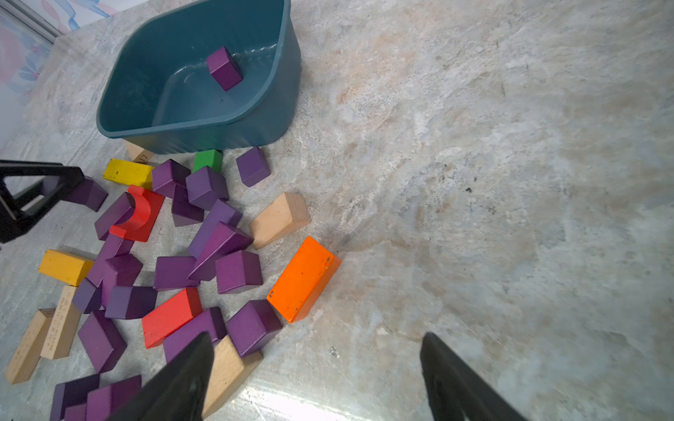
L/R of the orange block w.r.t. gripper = Left
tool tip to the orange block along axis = 99 mm
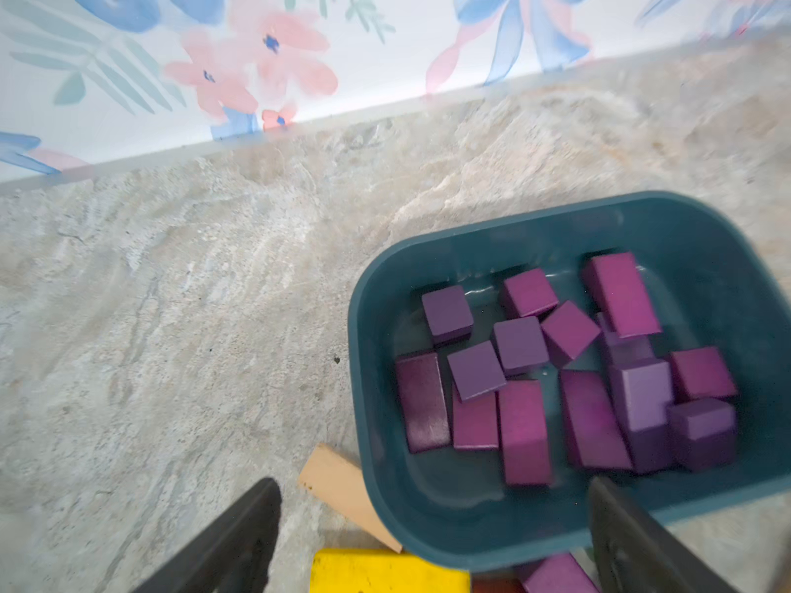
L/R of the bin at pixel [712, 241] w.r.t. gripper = Right
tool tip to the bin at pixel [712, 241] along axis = 140 mm
